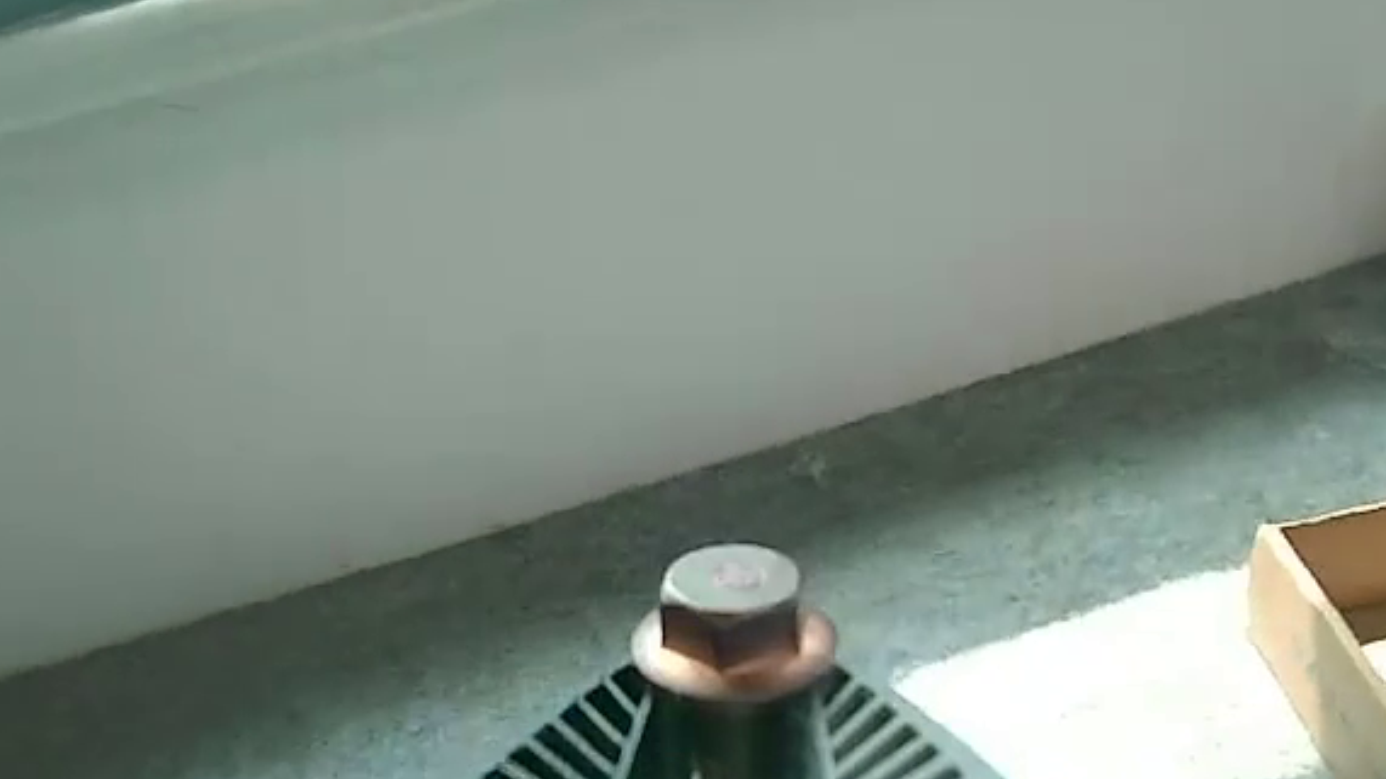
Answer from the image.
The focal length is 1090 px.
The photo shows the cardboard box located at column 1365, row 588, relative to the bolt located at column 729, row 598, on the right.
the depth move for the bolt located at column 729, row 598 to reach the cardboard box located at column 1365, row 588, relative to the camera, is farther
